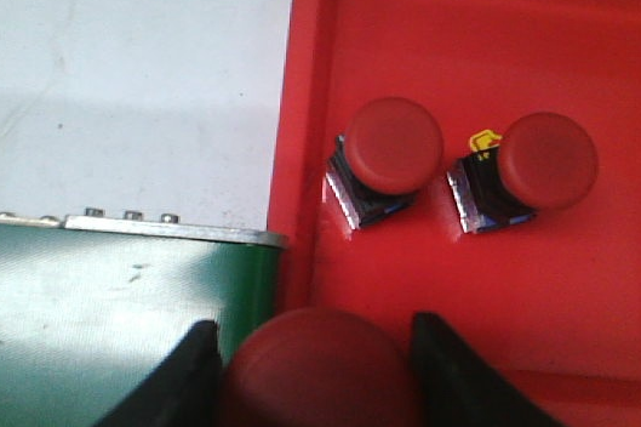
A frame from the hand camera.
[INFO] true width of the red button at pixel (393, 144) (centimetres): 4
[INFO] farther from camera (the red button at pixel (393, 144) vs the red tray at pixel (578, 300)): red tray
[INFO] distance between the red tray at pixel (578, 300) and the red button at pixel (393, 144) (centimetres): 14
